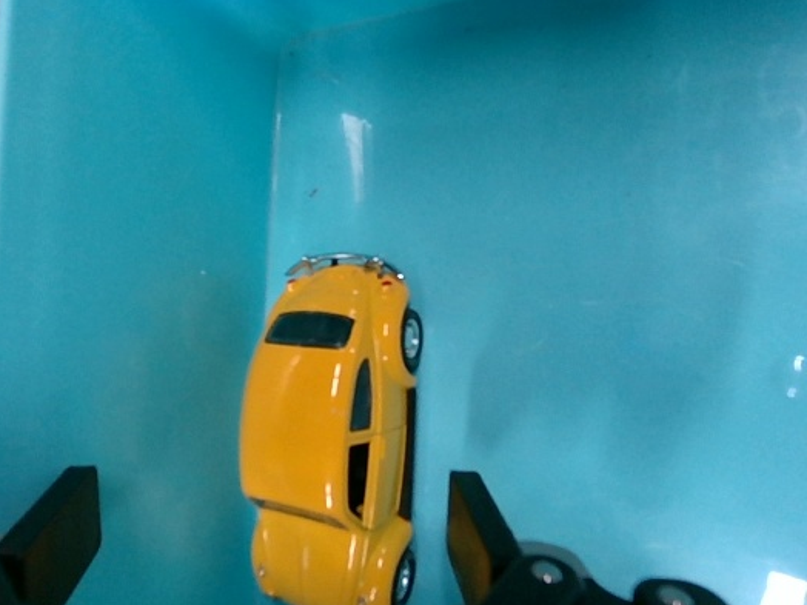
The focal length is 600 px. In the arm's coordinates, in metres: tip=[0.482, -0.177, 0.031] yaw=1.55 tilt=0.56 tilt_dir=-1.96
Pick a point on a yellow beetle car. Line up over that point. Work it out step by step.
Yellow beetle car: pixel (330, 444)
Spot straight below the gripper: (278, 483)
Offset right in the picture ≈ 0.017 m
Offset up in the picture ≈ 0.012 m
Picture right, in the arm's axes = (cos(yaw), sin(yaw)) = (cos(1.55), sin(1.55)) = (0.021, 1.000)
Picture up, in the arm's axes = (-sin(yaw), cos(yaw)) = (-1.000, 0.021)
Move = offset right · picture right + offset up · picture up = 0.017 · (0.021, 1.000) + 0.012 · (-1.000, 0.021) = (-0.012, 0.017) m
Goal = tip + move = (0.482, -0.177) + (-0.012, 0.017) = (0.470, -0.160) m
Distance to move = √((-0.012)² + 0.017²) = 0.021 m
Lined up before the move (within 0.02 m)? 0.021 ≥ 0.02, so no
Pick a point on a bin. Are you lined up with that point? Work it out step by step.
Bin: pixel (116, 203)
Spot straight below the gripper: (278, 483)
Offset right in the picture ≈ -0.029 m
Offset up in the picture ≈ 0.076 m
Picture right, in the arm's axes = (cos(yaw), sin(yaw)) = (cos(1.55), sin(1.55)) = (0.021, 1.000)
Picture up, in the arm's axes = (-sin(yaw), cos(yaw)) = (-1.000, 0.021)
Move = offset right · picture right + offset up · picture up = -0.029 · (0.021, 1.000) + 0.076 · (-1.000, 0.021) = (-0.077, -0.027) m
Goal = tip + move = (0.482, -0.177) + (-0.077, -0.027) = (0.405, -0.204) m
Distance to move = √((-0.077)² + (-0.027)²) = 0.082 m
Lined up (within 0.02 m)? 0.082 ≥ 0.02, so no
